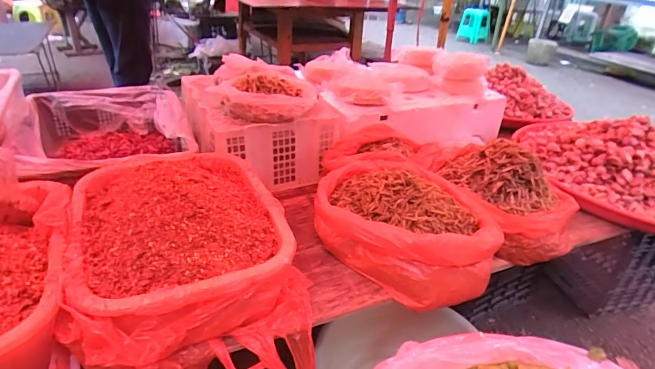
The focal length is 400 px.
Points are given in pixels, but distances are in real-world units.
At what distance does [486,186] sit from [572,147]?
0.449 metres

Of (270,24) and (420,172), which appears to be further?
(270,24)

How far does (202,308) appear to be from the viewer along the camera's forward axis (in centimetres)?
53.3

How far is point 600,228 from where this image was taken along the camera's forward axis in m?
0.935

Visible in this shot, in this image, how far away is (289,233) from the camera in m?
0.632

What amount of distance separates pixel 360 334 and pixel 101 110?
38.39 inches

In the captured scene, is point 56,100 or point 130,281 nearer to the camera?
point 130,281

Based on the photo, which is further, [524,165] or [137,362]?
[524,165]

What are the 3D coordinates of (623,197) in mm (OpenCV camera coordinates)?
(738, 33, 973)

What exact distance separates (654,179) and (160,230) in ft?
3.741

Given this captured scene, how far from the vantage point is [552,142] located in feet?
3.832

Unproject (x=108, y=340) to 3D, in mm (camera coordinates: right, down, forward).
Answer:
(-264, 188, 482)

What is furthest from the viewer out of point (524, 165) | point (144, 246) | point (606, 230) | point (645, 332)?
point (645, 332)

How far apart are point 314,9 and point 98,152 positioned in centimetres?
151.7

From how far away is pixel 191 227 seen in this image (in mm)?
566

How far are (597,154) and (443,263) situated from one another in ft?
2.315

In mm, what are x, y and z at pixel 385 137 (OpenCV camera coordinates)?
(152, -122, 1026)

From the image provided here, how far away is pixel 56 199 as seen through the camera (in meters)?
0.664

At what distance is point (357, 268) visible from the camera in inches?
29.04

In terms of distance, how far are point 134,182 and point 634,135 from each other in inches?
48.01

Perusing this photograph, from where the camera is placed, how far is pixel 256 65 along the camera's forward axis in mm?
1096

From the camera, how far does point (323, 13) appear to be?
2.125 metres

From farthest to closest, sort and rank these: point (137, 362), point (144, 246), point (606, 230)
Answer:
point (606, 230)
point (144, 246)
point (137, 362)
